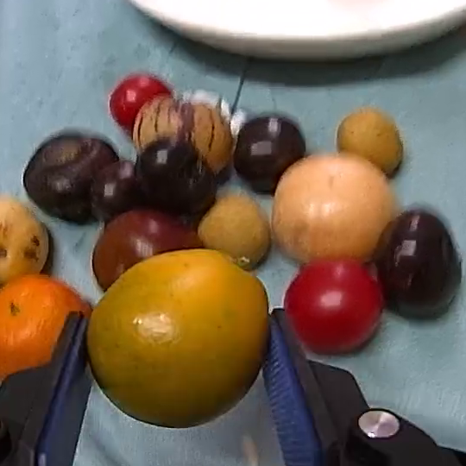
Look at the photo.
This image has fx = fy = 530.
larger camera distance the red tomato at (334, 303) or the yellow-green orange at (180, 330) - the red tomato
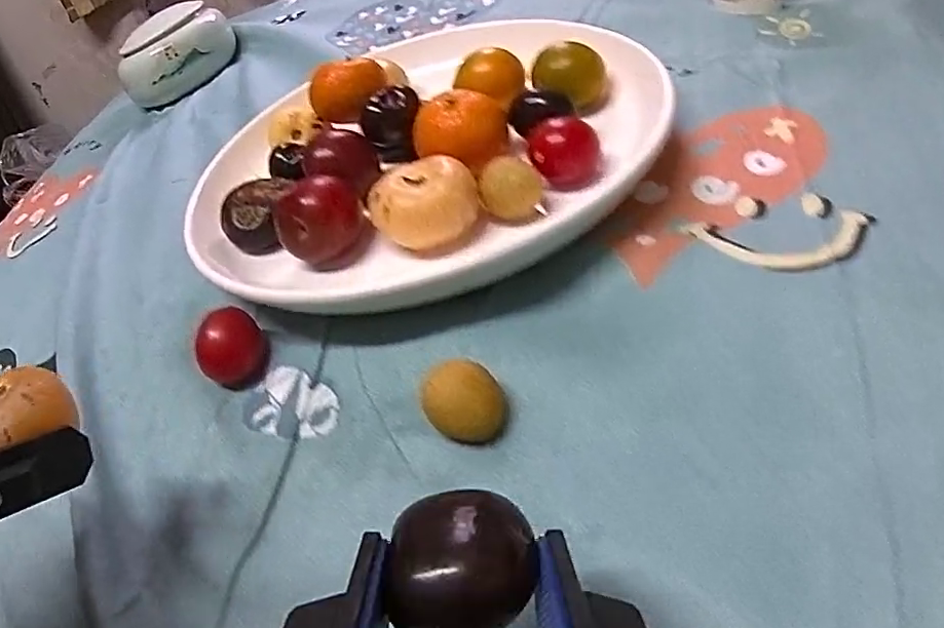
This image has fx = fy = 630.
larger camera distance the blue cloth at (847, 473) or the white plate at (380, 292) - the white plate
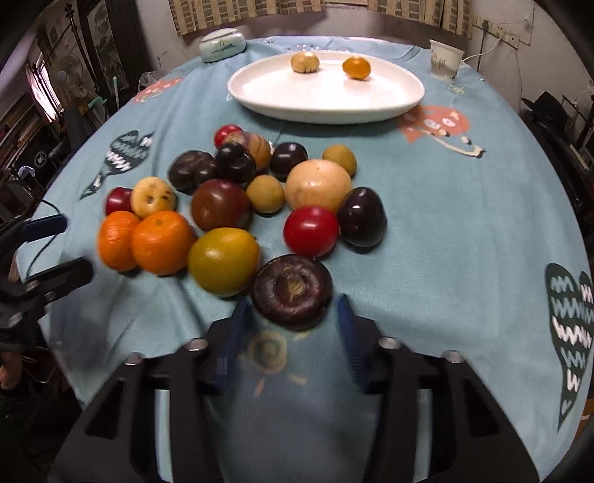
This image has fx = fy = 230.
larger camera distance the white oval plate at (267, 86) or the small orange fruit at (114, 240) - the white oval plate
